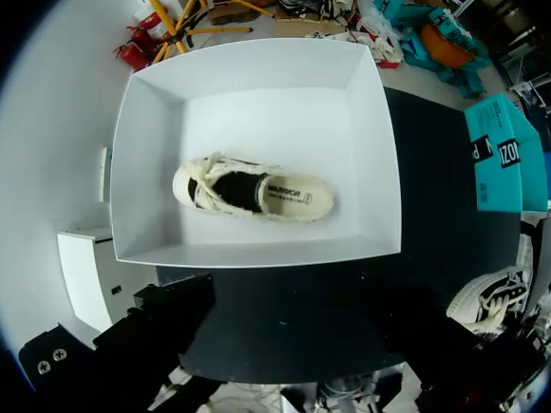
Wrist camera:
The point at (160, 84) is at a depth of 26.5 centimetres.
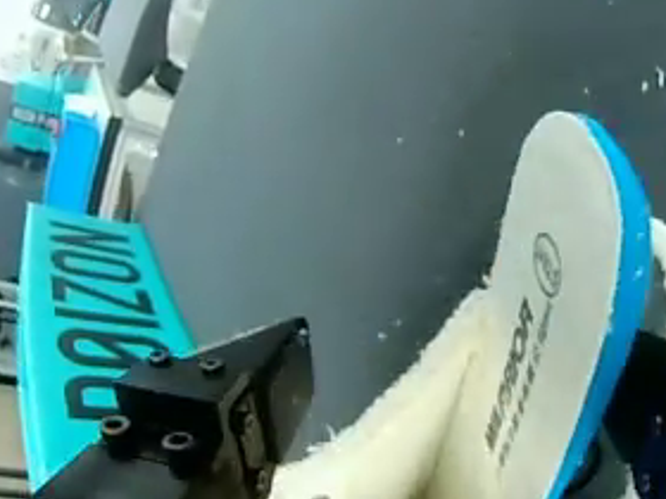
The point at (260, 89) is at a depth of 39.9 centimetres.
